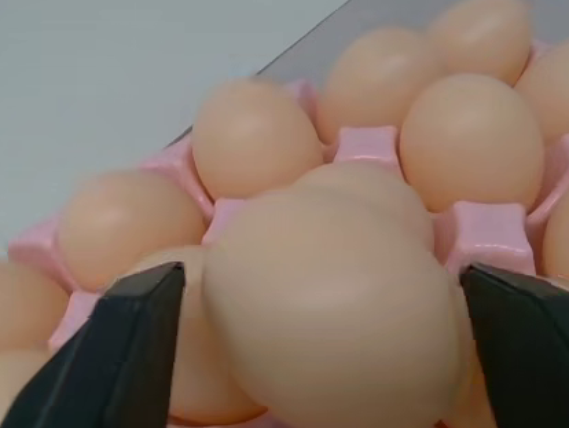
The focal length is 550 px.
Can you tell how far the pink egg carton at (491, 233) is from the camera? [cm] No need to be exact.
13 cm
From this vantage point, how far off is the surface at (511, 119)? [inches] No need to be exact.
6 in
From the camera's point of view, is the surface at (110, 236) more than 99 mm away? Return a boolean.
True
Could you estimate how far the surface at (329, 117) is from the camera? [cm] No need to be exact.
18 cm
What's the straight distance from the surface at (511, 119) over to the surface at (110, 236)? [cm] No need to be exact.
11 cm
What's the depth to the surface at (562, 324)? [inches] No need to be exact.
3 in
